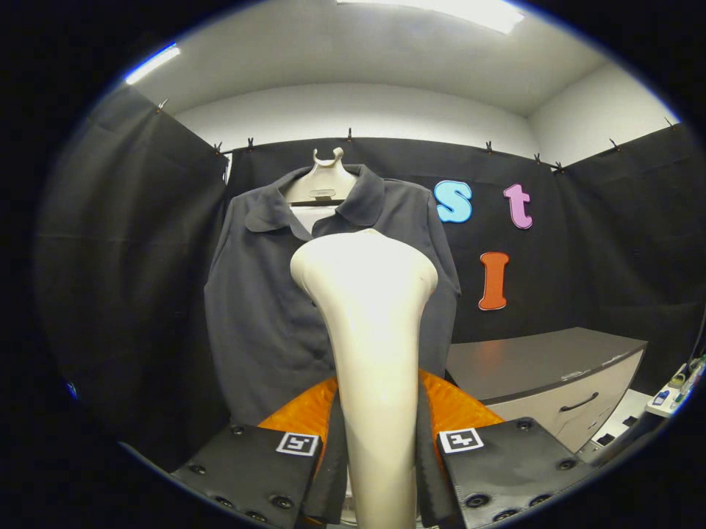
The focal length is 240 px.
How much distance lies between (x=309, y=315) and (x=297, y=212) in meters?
0.208

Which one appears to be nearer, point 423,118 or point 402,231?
point 402,231

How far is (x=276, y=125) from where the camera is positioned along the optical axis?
5.071 feet

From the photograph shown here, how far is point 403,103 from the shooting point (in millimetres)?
1672

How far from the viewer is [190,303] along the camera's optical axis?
34.54 inches

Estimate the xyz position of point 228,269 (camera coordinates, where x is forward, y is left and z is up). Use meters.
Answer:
(0.390, 0.223, -0.007)

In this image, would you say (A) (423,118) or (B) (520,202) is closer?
(B) (520,202)

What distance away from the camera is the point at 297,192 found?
1.480 feet

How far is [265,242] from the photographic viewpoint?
0.402 meters

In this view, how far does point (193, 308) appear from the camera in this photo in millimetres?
895

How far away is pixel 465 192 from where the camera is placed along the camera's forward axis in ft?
3.557

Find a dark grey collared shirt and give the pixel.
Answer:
(257, 308)

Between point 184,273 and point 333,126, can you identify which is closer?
point 184,273

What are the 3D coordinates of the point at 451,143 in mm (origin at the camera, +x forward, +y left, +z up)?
(1157, -545, 824)

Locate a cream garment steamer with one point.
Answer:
(371,330)

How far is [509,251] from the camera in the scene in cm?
104.0

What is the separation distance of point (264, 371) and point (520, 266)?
4.055 feet

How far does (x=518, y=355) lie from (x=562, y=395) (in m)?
0.173

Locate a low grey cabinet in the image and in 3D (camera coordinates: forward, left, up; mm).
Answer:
[551, 367], at (310, -386, -234)

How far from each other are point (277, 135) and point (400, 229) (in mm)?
1686

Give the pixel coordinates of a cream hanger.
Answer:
(323,180)
